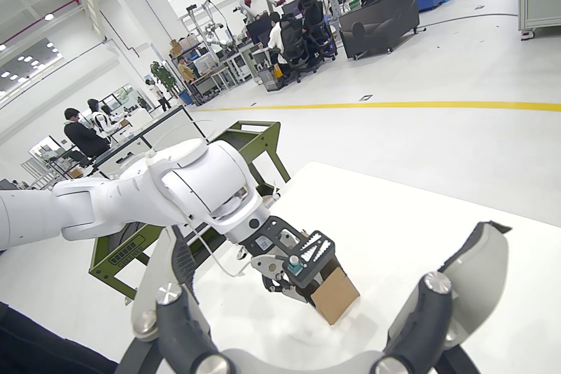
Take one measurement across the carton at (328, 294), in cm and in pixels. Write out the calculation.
Actual size ≈ 7.8 cm
Edges: (316, 309), (346, 275)
Size in the image = sqrt((346 - 316)^2 + (309 - 275)^2) = 45 px
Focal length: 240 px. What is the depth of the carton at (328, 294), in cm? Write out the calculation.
Depth = focal length * actual size / size in the image = 240 * 7.8 / 45 = 41.6 cm
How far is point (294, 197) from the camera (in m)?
0.789
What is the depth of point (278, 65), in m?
4.309
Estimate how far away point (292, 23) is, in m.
3.761
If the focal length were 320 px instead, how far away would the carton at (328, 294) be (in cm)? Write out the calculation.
Depth = focal length * actual size / size in the image = 320 * 7.8 / 45 = 55.5 cm
